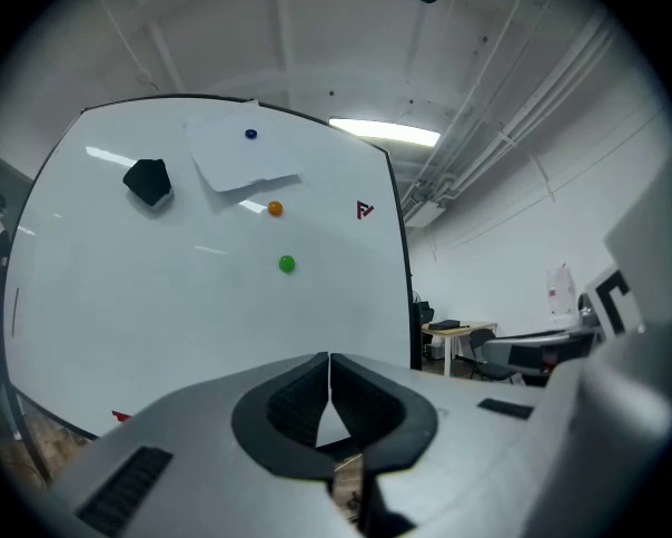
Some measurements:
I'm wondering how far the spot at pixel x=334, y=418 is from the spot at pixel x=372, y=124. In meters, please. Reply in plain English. The distance from the spot at pixel x=372, y=124 to the spot at pixel x=334, y=418 is 2.151 m.
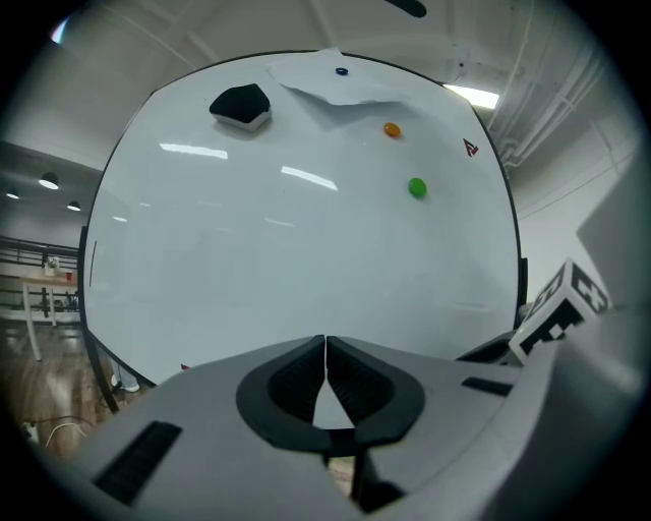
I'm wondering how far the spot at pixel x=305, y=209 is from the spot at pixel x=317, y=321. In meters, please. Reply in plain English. The distance from the spot at pixel x=317, y=321 to the spot at pixel x=305, y=209 is 0.145 m.
